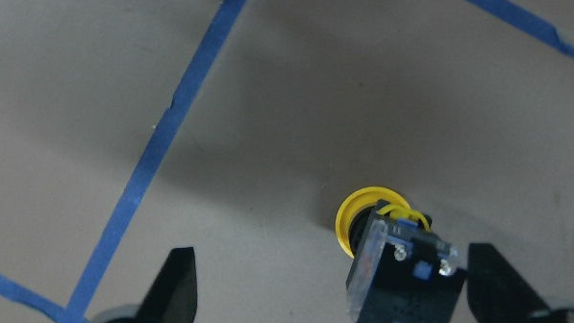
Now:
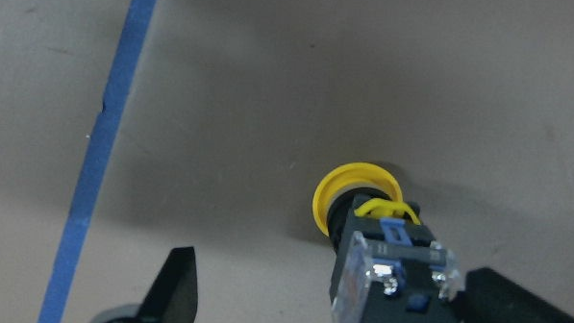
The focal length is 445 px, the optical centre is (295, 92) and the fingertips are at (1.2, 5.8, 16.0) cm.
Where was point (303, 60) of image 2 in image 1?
[351, 95]
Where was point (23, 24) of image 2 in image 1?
[118, 20]
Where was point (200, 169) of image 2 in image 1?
[245, 173]
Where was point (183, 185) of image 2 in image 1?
[228, 183]
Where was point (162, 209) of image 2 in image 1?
[207, 200]
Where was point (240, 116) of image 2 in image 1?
[288, 133]
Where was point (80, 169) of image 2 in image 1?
[141, 154]
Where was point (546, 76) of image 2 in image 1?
[562, 148]
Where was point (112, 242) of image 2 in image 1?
[158, 220]
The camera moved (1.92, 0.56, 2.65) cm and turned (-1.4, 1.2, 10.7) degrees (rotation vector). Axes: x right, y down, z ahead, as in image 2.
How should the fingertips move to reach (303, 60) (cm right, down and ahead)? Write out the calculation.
Same point in image 1: (351, 95)
Lens distortion: small
With the camera's turn undone = (351, 95) rotated by (1.4, -1.2, -10.7) degrees = (340, 75)
Parallax in x = 340 - 303 = 37 px
Pixels from centre = 340 - 295 = 45 px
Depth = (focal length * move right - pixels from centre * move ahead) / parallax = (445 * 1.92 - 45 * 2.65) / 37 = (854.4 - 119.25) / 37 = 735.15 / 37 = 19.9 cm
Right of the camera = (x - centre x) * depth / focal length = (303 - 295) * 19.9 / 445 = 0.4 cm
Down from the camera = (y - centre y) * depth / focal length = (60 - 92) * 19.9 / 445 = -1.4 cm
From the fingertips = (right, down, depth) - fingertips = (0.4, -1.4, 19.9) - (1.2, 5.8, 16.0) = (-0.8, -7.2, 3.9) cm
Is that point where the fingertips would close? no
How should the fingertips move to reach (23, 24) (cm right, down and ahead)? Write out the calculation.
Same point in image 1: (118, 20)
Lens distortion: small
With the camera's turn undone = (118, 20) rotated by (1.4, -1.2, -10.7) degrees = (95, 44)
Parallax in x = 95 - 23 = 72 px
Pixels from centre = 95 - 295 = -200 px
Depth = (focal length * move right - pixels from centre * move ahead) / parallax = (445 * 1.92 - (-200) * 2.65) / 72 = (854.4 - (-530)) / 72 = 1384.4 / 72 = 19.2 cm
Right of the camera = (x - centre x) * depth / focal length = (23 - 295) * 19.2 / 445 = -11.7 cm
Down from the camera = (y - centre y) * depth / focal length = (24 - 92) * 19.2 / 445 = -2.9 cm
From the fingertips = (right, down, depth) - fingertips = (-11.7, -2.9, 19.2) - (1.2, 5.8, 16.0) = (-12.9, -8.7, 3.2) cm
Is that point where the fingertips would close? no
